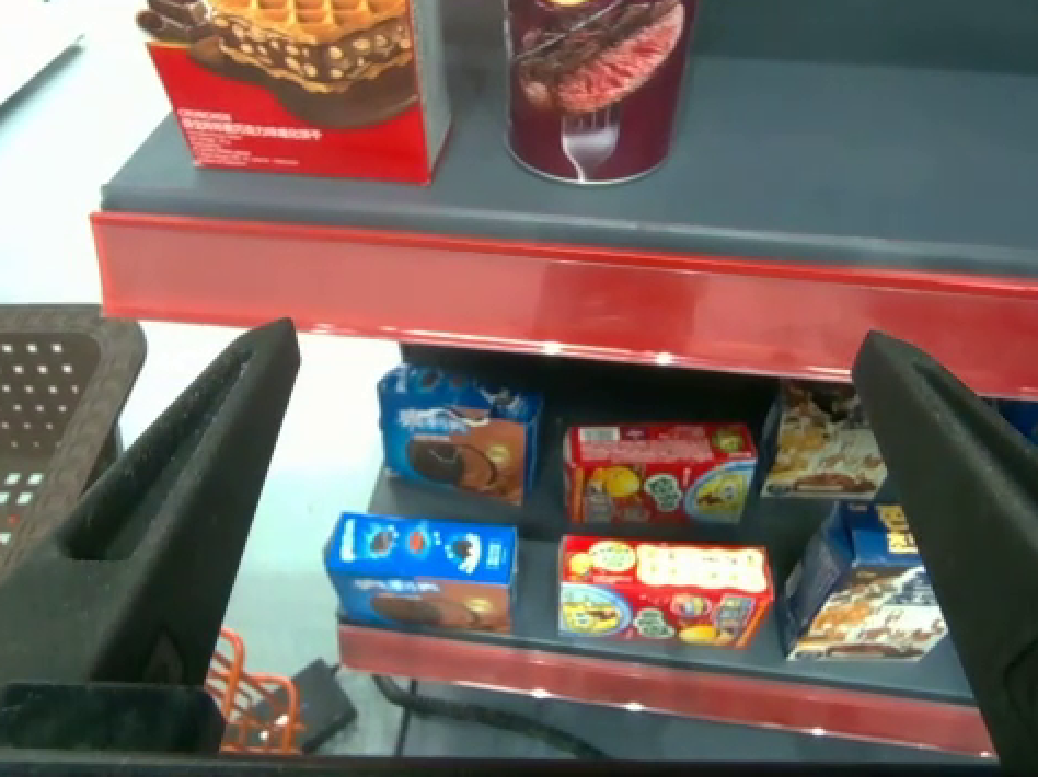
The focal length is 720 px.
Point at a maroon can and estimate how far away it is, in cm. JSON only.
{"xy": [598, 40], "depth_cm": 23.1}
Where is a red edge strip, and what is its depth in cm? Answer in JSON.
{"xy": [813, 710], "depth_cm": 55.0}
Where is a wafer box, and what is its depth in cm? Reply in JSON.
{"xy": [303, 73], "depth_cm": 24.5}
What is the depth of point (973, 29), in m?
0.347
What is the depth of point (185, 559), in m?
0.088
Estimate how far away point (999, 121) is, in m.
0.294
